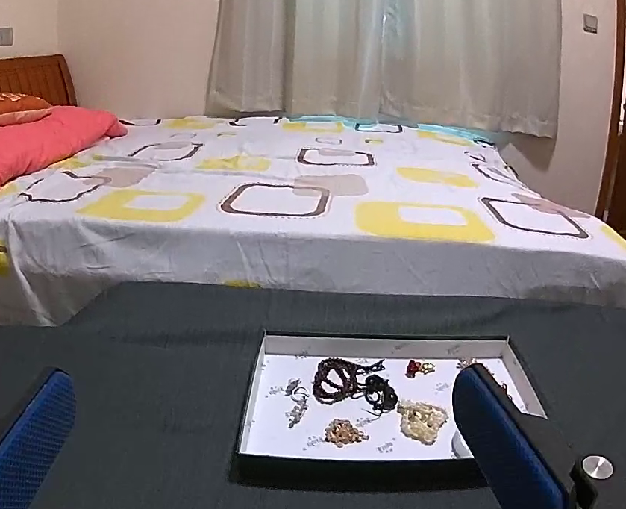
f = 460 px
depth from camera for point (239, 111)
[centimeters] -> 209.3
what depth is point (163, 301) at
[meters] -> 0.711
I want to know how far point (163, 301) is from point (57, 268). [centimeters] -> 28.6
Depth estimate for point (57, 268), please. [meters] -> 0.811
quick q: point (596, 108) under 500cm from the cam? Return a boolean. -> true
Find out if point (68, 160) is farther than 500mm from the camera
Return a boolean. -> true
